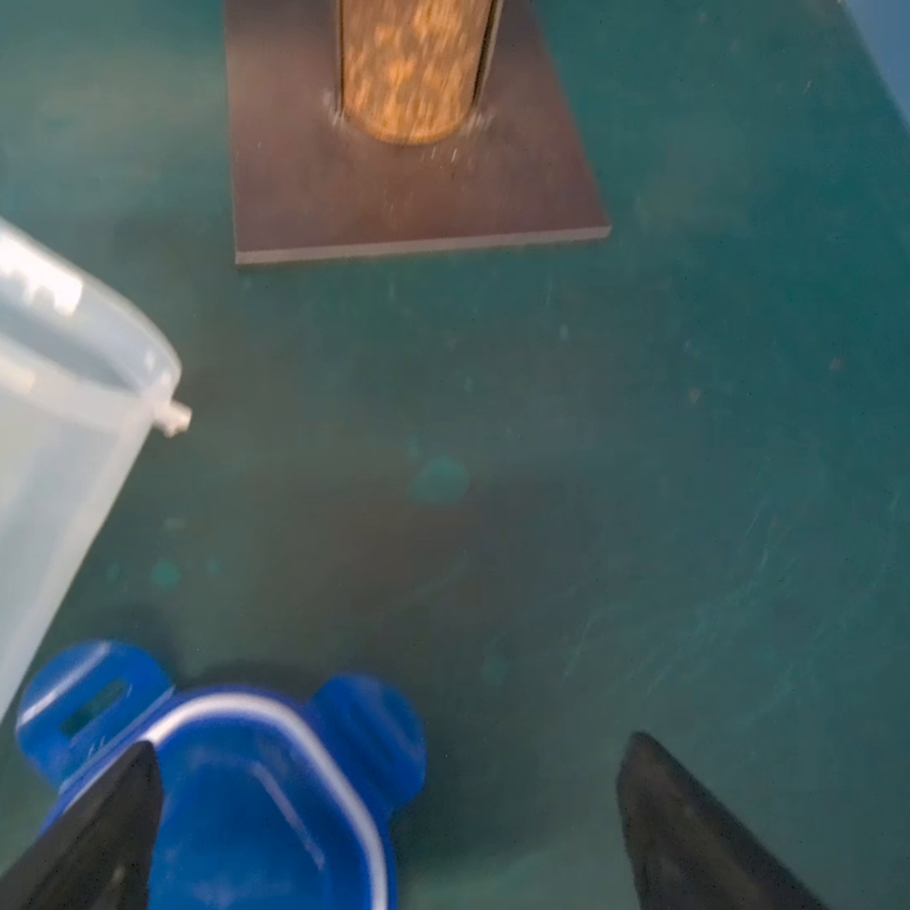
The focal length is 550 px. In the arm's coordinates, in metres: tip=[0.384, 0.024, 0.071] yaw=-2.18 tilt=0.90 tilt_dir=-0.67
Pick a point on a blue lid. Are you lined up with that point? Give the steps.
Blue lid: pixel (287, 780)
Spot straight below the gripper: (364, 764)
Gap right in the picture ≈ -0.020 m
Gap up in the picture ≈ -0.004 m
Picture right, in the arm's axes = (cos(yaw), sin(yaw)) = (cos(-2.18), sin(-2.18)) = (-0.572, -0.820)
Picture up, in the arm's axes = (-sin(yaw), cos(yaw)) = (0.820, -0.572)
Move = gap right · picture right + gap up · picture up = -0.020 · (-0.572, -0.820) + (-0.004) · (0.820, -0.572) = (0.008, 0.019) m
Goal = tip + move = (0.384, 0.024) + (0.008, 0.019) = (0.392, 0.043) m
Length of the move = √(0.008² + 0.019²) = 0.021 m
Lined up (within 0.02 m)? 0.021 ≥ 0.02, so no
